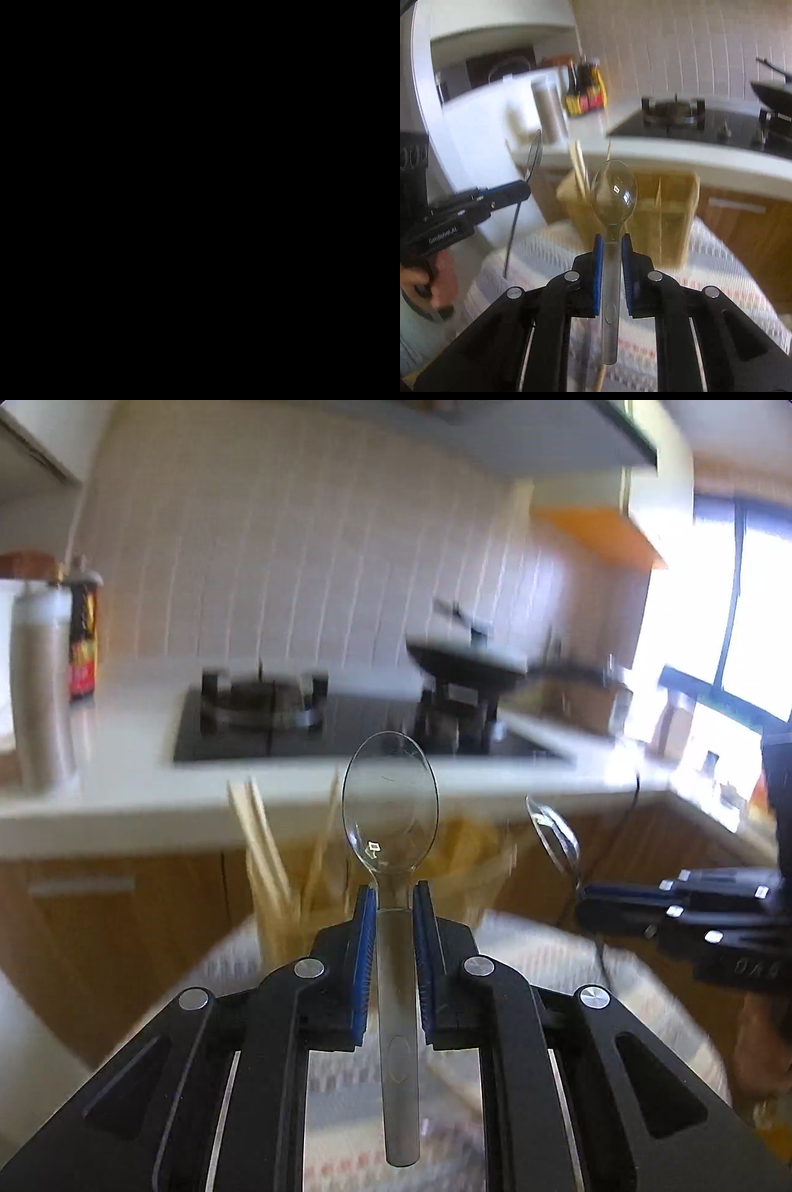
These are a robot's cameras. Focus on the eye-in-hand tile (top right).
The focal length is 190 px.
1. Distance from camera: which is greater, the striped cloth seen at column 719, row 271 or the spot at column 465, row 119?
The spot at column 465, row 119
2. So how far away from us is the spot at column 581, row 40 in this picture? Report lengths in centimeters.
About 74 centimeters
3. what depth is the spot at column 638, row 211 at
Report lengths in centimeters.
About 22 centimeters
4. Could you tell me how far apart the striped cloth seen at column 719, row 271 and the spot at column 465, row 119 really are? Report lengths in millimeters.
About 728 millimeters
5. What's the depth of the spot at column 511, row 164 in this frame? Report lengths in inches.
About 25 inches
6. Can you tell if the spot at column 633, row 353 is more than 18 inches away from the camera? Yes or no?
No
